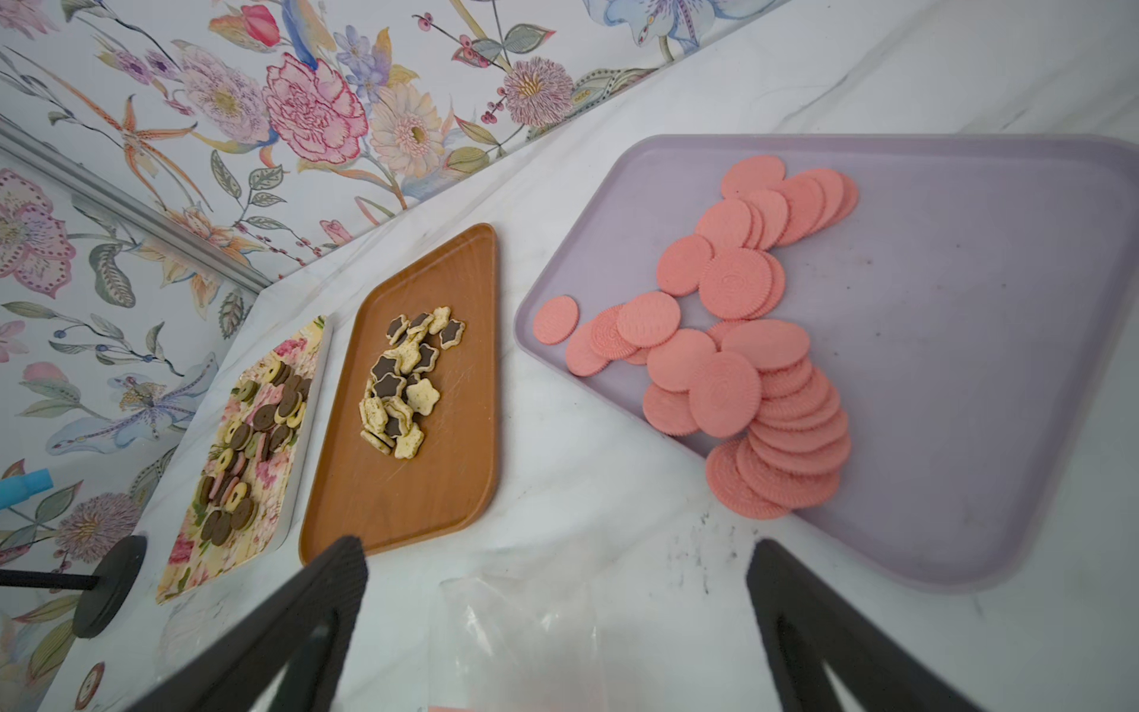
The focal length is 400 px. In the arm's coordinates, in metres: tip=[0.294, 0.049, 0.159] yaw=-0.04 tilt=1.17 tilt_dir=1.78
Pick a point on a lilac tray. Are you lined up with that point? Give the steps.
Lilac tray: pixel (955, 298)
Spot straight below the gripper: (706, 617)
Offset right in the picture ≈ 0.150 m
Offset up in the picture ≈ 0.121 m
Picture right, in the arm's axes = (cos(yaw), sin(yaw)) = (cos(-0.04), sin(-0.04)) = (0.999, -0.040)
Picture up, in the arm's axes = (-sin(yaw), cos(yaw)) = (0.040, 0.999)
Move = offset right * picture right + offset up * picture up = 0.150 * (0.999, -0.040) + 0.121 * (0.040, 0.999) = (0.155, 0.115) m
Target = tip + move = (0.294, 0.049) + (0.155, 0.115) = (0.449, 0.164) m
Distance to move = sqrt(0.155^2 + 0.115^2) = 0.193 m
Lined up (within 0.02 m)? 0.193 >= 0.02, so no
